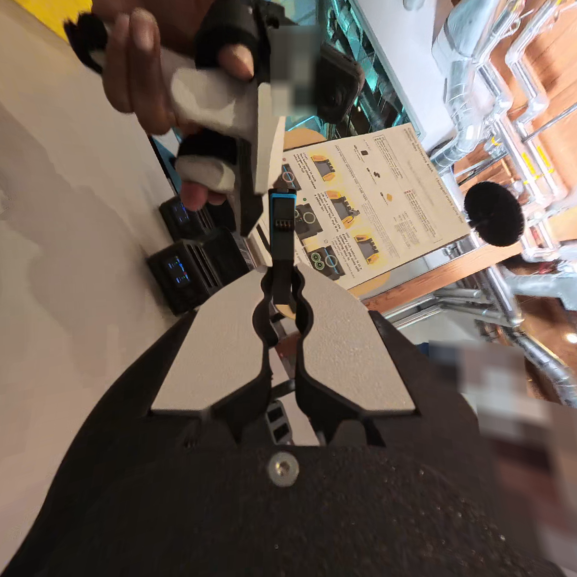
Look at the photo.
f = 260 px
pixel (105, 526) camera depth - 42 millimetres
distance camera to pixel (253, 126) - 130 millimetres
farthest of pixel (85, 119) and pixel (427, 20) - pixel (427, 20)
